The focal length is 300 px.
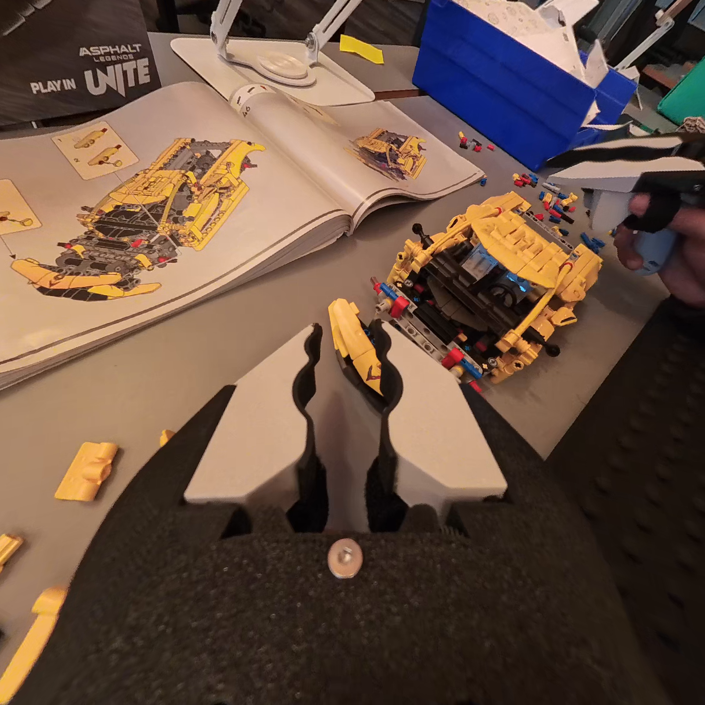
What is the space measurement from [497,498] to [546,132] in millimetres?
532

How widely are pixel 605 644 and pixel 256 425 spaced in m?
0.076

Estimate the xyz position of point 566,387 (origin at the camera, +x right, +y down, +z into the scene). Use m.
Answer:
(0.173, 0.029, 0.240)

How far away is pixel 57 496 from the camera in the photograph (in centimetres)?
12.6

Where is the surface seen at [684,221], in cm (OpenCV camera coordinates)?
(27.9, -10.9, 24.8)

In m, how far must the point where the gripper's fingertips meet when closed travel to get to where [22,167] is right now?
0.262

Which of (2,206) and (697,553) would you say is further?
(2,206)

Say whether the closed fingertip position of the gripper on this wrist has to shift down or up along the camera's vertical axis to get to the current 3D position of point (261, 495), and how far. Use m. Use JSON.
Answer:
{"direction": "down", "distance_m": 0.045}

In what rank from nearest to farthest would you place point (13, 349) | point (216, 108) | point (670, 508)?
1. point (13, 349)
2. point (670, 508)
3. point (216, 108)

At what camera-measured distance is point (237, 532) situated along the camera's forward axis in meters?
0.059

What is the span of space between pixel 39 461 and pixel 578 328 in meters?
0.393

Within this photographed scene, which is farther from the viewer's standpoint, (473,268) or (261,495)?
(473,268)

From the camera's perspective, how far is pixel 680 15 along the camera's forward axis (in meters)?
2.497

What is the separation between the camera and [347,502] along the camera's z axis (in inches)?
6.22

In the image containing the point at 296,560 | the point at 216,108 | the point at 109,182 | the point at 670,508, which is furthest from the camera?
the point at 216,108

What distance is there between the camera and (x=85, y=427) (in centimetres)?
14.4

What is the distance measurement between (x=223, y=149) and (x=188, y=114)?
0.158ft

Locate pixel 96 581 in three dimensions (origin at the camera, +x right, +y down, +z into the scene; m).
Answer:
(-0.043, 0.039, 0.050)

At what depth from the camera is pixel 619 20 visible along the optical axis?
15.019ft

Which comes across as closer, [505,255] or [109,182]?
[505,255]

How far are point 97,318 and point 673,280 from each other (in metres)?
0.478

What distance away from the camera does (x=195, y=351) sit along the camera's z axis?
177 millimetres

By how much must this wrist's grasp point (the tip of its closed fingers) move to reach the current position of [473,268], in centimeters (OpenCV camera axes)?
(8.9, -4.7, 6.5)

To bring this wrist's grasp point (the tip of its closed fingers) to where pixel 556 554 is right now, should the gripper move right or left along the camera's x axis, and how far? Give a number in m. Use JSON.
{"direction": "right", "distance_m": 0.037}

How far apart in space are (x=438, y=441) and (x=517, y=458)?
1.9 cm

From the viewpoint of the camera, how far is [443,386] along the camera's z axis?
0.093m

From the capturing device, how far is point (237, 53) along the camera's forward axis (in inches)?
14.57
